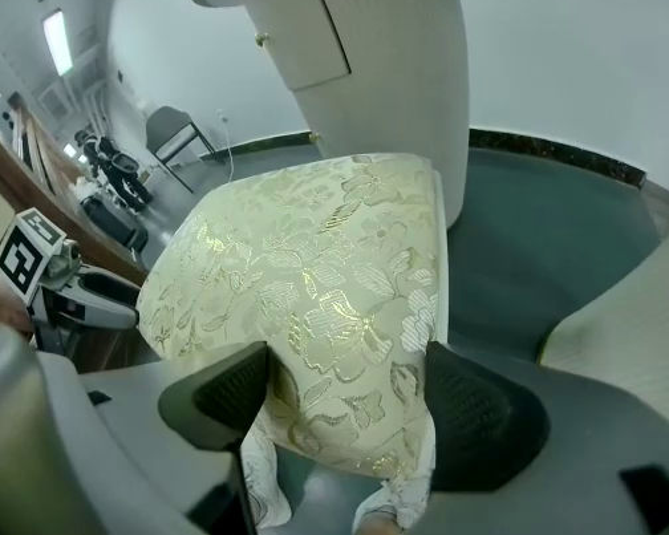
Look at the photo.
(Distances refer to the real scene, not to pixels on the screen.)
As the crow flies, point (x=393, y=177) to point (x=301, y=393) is 13cm.
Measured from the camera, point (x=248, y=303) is 11cm away.
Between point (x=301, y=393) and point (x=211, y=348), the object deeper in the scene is point (x=211, y=348).
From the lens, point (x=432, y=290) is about 9cm away.
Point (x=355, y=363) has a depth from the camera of 8cm.
